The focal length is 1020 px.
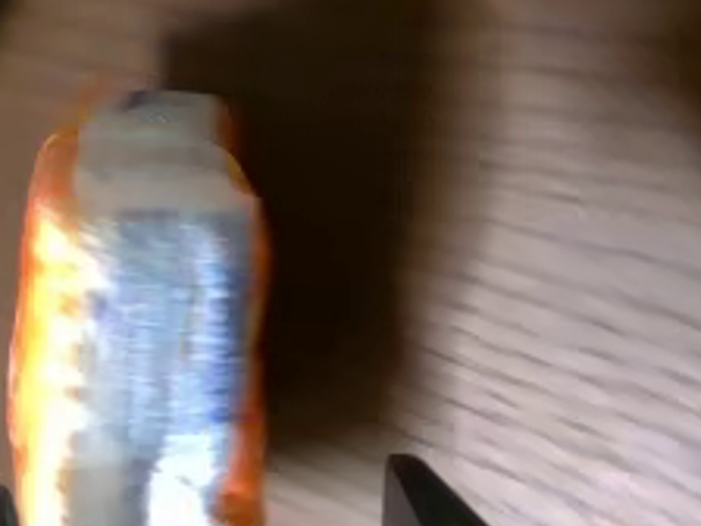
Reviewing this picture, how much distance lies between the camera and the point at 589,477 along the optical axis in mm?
145

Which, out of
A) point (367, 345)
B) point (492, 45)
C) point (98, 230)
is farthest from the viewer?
point (367, 345)

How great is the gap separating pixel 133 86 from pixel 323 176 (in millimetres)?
39

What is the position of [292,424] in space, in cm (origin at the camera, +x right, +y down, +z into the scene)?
(-1.0, 2.6, 16.9)

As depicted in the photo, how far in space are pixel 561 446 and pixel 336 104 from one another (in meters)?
0.056

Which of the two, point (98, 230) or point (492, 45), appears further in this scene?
point (492, 45)

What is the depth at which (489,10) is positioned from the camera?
0.132m

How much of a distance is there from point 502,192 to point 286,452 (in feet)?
0.197

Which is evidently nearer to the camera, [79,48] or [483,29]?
[483,29]

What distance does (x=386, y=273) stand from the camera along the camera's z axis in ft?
0.496

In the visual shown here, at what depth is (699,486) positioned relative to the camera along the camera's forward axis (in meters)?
0.138

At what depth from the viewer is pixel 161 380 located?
0.112 metres

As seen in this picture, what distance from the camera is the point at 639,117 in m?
0.127

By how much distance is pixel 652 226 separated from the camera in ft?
0.428

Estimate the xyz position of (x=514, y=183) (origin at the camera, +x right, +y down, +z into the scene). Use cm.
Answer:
(2.1, -1.1, 13.7)

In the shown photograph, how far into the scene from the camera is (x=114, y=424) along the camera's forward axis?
112 mm

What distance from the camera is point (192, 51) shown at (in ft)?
0.514

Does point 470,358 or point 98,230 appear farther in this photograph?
point 470,358

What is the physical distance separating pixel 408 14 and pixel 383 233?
0.032 m

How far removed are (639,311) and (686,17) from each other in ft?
0.119

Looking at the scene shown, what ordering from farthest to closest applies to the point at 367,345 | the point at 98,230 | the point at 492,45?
the point at 367,345, the point at 492,45, the point at 98,230

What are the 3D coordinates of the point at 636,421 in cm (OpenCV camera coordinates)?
(3.5, 2.0, 13.9)
